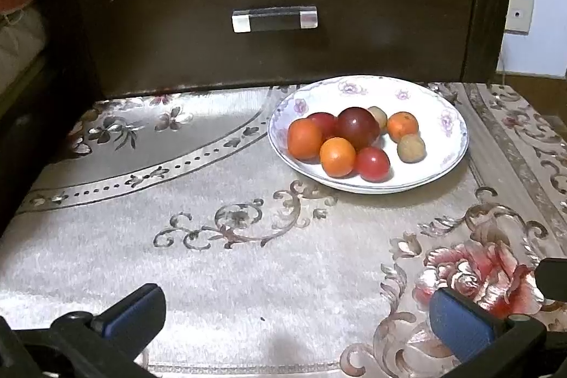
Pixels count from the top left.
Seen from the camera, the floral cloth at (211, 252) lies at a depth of 29.8 centimetres.
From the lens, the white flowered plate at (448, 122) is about 36.5 centimetres away.
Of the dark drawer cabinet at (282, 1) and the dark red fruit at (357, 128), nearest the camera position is the dark red fruit.
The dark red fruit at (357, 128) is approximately 4.0 centimetres in width.
